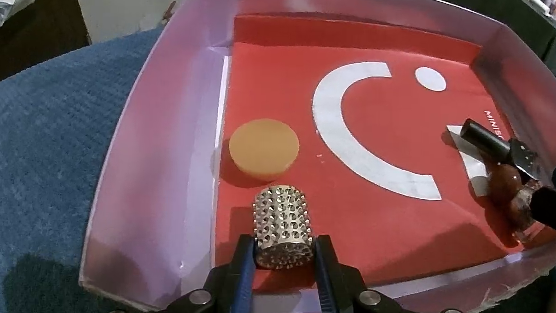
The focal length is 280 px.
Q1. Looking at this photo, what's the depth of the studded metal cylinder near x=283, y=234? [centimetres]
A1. It's roughly 11.1 centimetres from the lens.

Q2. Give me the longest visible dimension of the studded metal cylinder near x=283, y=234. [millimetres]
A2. It measures roughly 37 millimetres.

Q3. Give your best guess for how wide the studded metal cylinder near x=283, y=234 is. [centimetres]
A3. I'd put it at 2.3 centimetres.

